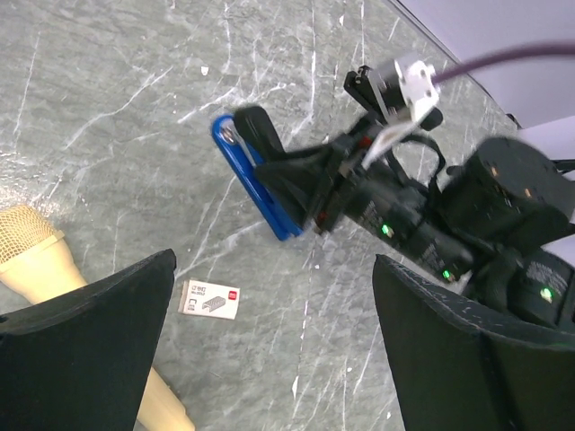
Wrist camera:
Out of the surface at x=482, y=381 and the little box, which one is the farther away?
the little box
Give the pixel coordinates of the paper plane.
not in view
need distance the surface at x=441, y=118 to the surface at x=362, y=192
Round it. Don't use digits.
thirty-one centimetres
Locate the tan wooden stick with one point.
x=27, y=256
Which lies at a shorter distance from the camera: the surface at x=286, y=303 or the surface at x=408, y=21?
the surface at x=286, y=303
